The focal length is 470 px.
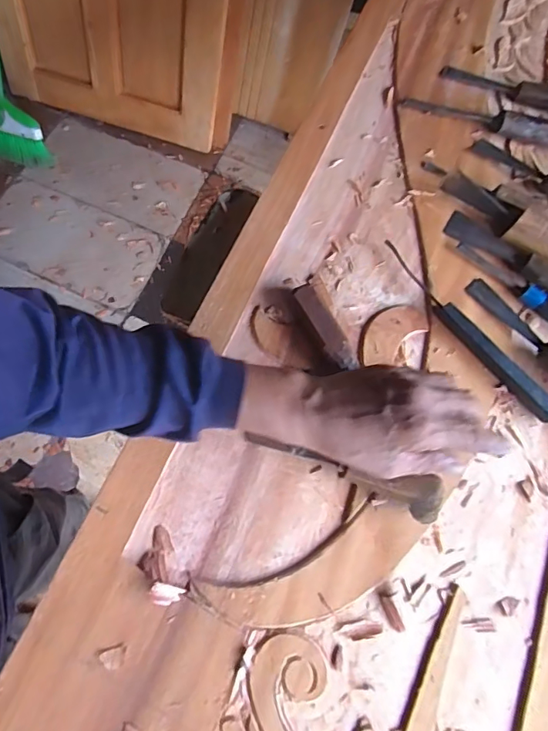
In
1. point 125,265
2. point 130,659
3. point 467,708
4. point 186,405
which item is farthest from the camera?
point 125,265

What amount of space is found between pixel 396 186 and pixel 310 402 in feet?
1.12

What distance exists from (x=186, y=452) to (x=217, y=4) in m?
1.34

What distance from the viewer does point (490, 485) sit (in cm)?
51.5

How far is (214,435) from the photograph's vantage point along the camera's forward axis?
47.8 centimetres

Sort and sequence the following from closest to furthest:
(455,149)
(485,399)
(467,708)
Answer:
(467,708)
(485,399)
(455,149)

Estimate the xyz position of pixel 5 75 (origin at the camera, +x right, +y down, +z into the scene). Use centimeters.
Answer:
(-94.5, -101.9, 144.2)

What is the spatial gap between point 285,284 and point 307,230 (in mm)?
77

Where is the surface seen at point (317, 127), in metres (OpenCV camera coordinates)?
(0.052, -0.312, 0.598)

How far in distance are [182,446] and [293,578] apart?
0.503 feet

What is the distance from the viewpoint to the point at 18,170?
4.770 feet

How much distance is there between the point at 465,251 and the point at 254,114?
4.231 ft

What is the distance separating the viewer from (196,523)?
45.6 cm

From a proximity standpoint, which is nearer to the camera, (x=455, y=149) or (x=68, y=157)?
(x=455, y=149)

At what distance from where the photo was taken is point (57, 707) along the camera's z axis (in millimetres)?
399

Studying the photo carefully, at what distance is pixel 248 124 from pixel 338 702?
1.65 metres

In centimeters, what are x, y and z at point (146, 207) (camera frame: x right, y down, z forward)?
(-44.1, -54.3, 151.5)

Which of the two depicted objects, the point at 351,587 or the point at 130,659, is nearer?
the point at 130,659

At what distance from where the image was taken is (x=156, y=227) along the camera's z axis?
1503mm

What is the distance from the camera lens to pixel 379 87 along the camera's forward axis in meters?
0.63

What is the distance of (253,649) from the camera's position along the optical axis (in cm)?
43.4

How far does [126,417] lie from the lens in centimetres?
39.2

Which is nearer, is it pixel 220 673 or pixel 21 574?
pixel 220 673
